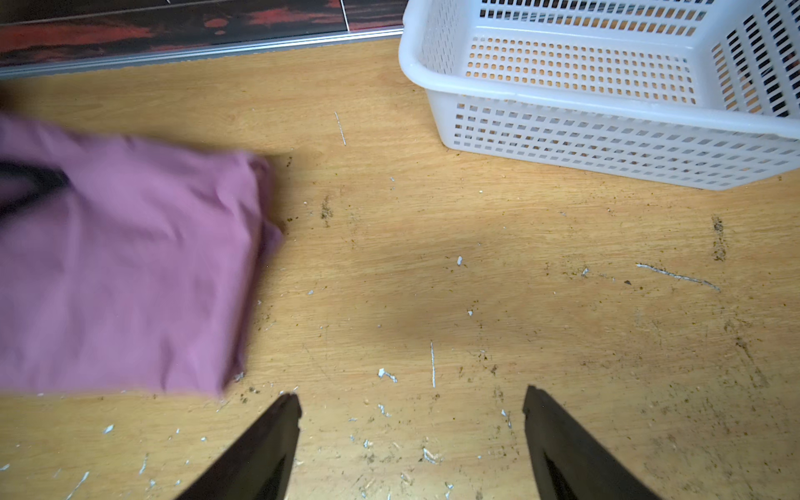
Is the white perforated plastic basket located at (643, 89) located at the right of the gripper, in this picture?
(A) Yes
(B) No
A
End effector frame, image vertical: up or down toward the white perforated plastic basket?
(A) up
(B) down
A
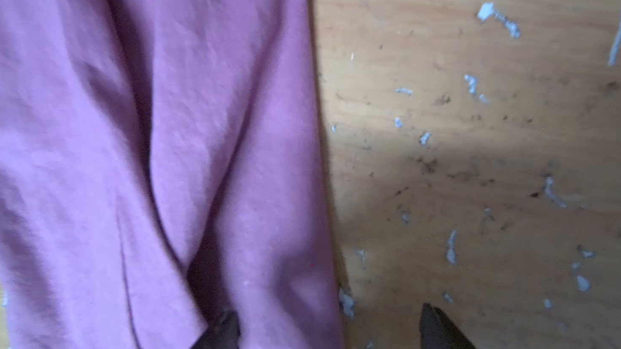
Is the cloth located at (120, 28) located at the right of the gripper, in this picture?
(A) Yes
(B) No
B
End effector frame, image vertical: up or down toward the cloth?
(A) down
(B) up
B
